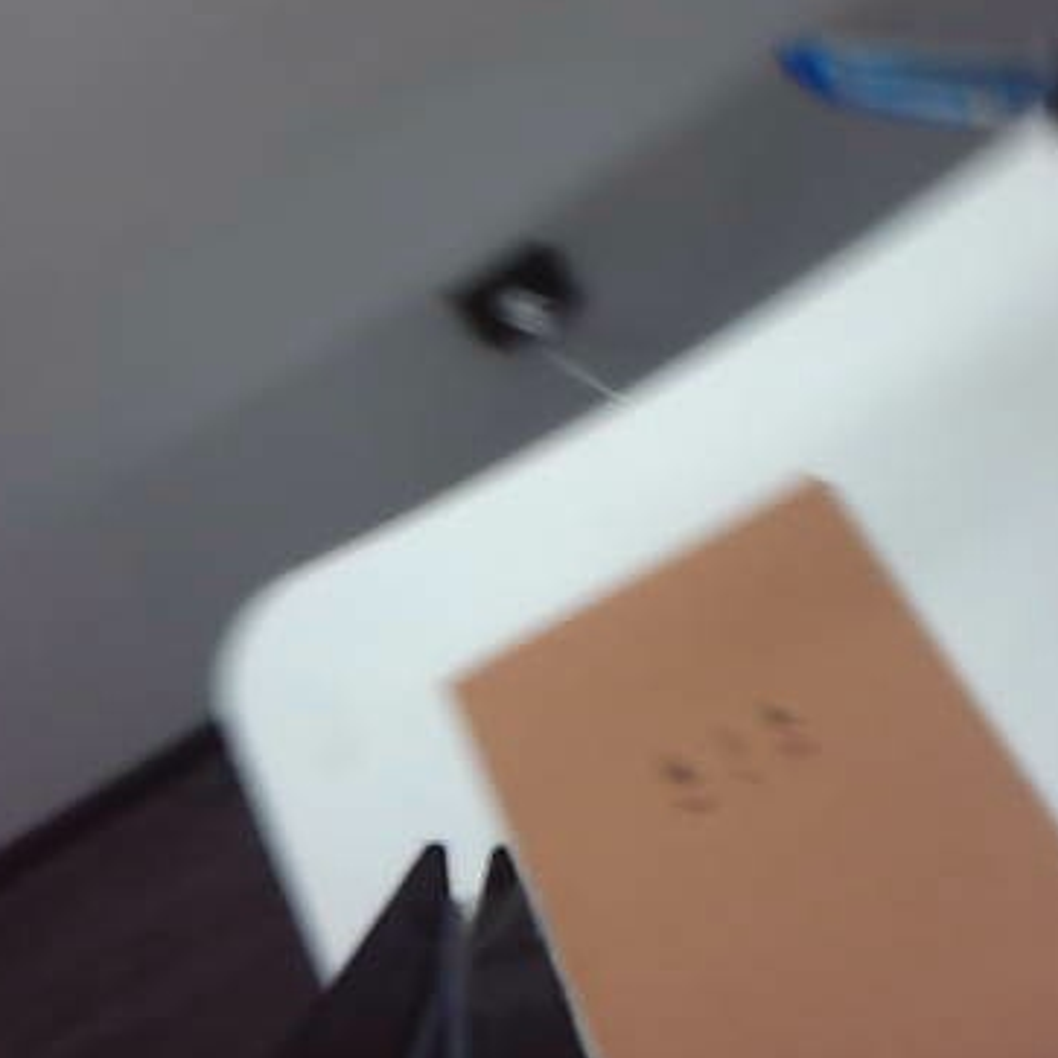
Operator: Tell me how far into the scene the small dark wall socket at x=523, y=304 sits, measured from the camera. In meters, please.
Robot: I'd say 1.049 m.
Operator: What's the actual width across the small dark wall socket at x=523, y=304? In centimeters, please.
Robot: 9.1 cm, roughly.
